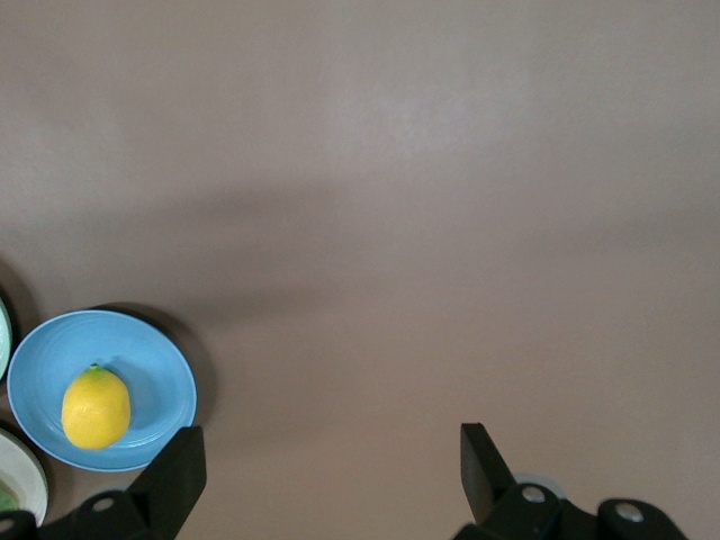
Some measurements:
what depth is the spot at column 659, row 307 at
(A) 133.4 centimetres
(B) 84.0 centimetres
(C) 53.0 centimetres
(C) 53.0 centimetres
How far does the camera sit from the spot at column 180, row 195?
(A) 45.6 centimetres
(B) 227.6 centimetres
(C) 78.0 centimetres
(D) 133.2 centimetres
(A) 45.6 centimetres
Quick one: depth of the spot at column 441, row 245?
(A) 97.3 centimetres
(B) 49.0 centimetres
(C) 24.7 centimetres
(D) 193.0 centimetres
(B) 49.0 centimetres
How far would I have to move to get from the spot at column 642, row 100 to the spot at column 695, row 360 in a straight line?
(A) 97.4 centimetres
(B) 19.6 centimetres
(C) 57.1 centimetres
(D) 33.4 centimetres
(D) 33.4 centimetres
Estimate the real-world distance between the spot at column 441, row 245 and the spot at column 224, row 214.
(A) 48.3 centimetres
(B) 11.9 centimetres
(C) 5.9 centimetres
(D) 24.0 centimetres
(D) 24.0 centimetres
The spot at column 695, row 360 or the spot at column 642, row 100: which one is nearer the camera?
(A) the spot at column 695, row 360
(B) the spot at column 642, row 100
(B) the spot at column 642, row 100
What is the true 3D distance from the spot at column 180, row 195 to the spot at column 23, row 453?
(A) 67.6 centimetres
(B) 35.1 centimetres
(B) 35.1 centimetres
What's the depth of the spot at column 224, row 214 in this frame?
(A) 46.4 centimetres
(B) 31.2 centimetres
(A) 46.4 centimetres
